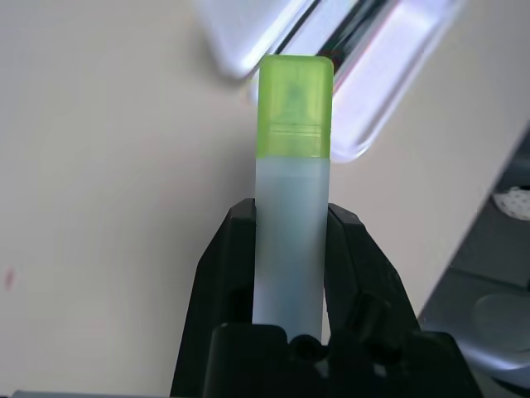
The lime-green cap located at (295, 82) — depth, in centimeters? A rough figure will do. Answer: around 11 cm
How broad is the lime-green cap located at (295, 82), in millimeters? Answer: around 25 mm
